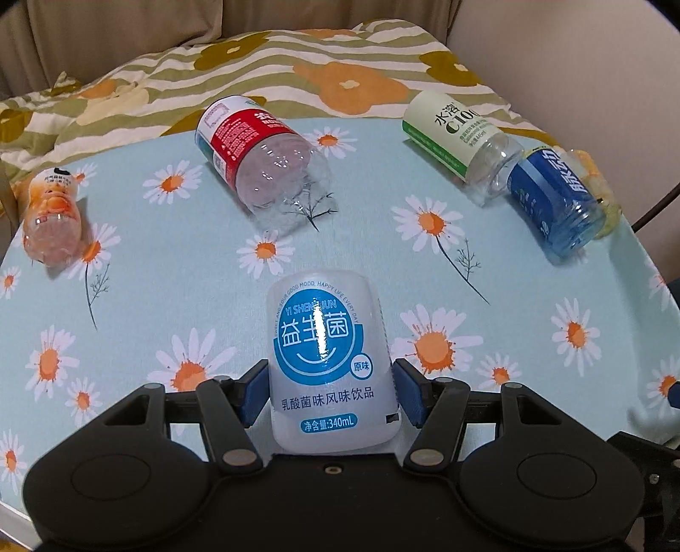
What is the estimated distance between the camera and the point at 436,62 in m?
0.753

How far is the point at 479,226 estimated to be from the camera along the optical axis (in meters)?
0.238

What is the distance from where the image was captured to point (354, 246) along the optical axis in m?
0.221

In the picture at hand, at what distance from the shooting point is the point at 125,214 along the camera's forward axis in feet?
0.746

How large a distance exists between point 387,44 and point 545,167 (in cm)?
98.8

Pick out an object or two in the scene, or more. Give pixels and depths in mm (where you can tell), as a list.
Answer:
- orange cup (53, 217)
- green-white cup (459, 136): 224 mm
- striped flower blanket (298, 64): 649 mm
- blue cup (557, 204): 202 mm
- blue round label (330, 361): 117 mm
- red-label clear cup (259, 149)

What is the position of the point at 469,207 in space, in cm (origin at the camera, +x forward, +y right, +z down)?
(24.8, 11.6, -7.4)

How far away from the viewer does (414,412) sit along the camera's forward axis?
0.106 m

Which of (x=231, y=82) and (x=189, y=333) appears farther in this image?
(x=231, y=82)

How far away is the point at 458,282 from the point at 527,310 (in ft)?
0.198

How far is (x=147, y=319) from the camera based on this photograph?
187 mm

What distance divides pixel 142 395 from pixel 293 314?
0.065 m

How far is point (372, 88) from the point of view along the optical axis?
0.660m

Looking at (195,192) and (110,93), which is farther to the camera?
(110,93)

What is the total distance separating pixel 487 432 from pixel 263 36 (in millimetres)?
1146

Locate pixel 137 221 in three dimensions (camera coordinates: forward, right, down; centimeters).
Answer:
(22.4, -16.5, -6.1)

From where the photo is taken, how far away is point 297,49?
70.9cm

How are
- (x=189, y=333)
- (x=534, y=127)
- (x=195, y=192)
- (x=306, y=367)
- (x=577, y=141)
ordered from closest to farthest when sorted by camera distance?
(x=306, y=367), (x=189, y=333), (x=195, y=192), (x=534, y=127), (x=577, y=141)
